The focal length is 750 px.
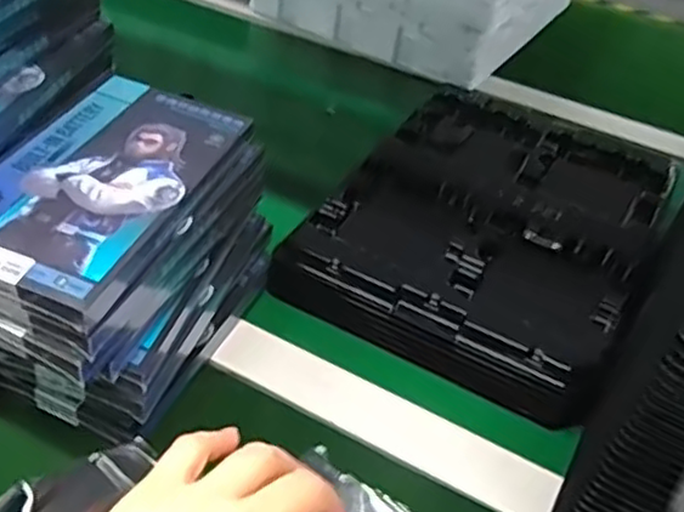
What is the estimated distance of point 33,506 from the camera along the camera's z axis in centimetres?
31.2

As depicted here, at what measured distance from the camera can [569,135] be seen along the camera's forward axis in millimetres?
644

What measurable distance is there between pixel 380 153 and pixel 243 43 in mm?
405

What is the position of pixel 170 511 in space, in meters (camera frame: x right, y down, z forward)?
(-0.064, 0.096, 0.276)

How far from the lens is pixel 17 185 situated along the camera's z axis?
13.72 inches

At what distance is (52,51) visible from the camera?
1.364 ft

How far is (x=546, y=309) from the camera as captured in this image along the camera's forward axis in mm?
509

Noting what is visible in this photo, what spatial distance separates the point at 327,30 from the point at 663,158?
387 millimetres

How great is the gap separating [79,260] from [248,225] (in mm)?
169

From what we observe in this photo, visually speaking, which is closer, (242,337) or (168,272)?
(168,272)

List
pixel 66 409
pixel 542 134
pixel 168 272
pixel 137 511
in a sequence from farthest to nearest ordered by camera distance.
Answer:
pixel 542 134 > pixel 66 409 > pixel 168 272 > pixel 137 511

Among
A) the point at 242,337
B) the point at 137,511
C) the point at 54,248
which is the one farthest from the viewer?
the point at 242,337

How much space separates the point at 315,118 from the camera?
2.935 ft

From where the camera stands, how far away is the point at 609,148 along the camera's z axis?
0.641 m

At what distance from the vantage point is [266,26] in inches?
34.22

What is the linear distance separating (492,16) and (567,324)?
349 mm

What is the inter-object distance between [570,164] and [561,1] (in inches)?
15.31

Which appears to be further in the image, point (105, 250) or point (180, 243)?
point (180, 243)

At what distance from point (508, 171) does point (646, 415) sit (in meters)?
0.315

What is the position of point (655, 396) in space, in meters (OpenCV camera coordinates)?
(0.123, 0.055, 0.302)

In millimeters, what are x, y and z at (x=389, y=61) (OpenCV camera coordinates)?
(51, -213, 818)

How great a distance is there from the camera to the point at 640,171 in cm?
63.6

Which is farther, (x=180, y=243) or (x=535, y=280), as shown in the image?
(x=535, y=280)
